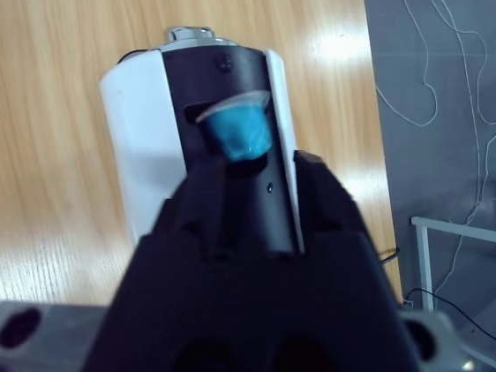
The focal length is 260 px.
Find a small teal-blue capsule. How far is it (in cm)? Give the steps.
Position in the image: (240, 129)
Opposite edges: (228, 99), (257, 157)
Apparent size = sqrt((257 - 228)^2 + (157 - 99)^2) = 65 px
Real size: about 3.0 cm
Distance = focal length * real size / apparent size = 260 * 3.0 / 65 = 12.0 cm
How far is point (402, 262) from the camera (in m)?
1.570
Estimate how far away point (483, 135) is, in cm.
194.0
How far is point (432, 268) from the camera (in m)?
1.706
